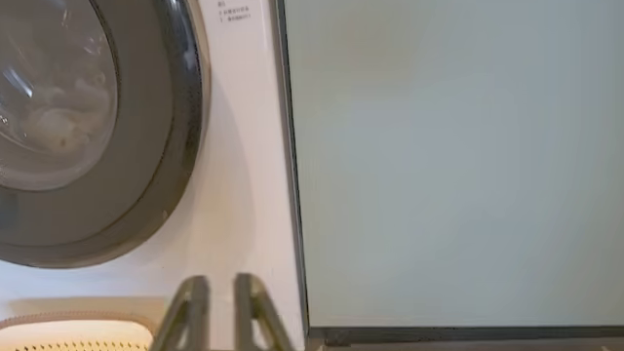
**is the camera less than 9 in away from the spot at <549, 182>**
No.

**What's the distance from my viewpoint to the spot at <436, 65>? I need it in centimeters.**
About 49.1 cm from the camera.

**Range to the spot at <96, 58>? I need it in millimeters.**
Roughly 474 mm from the viewpoint.

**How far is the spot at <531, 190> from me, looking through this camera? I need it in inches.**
About 22.0 in.

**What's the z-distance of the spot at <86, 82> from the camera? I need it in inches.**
It's about 19.4 in away.

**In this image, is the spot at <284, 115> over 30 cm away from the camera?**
Yes.

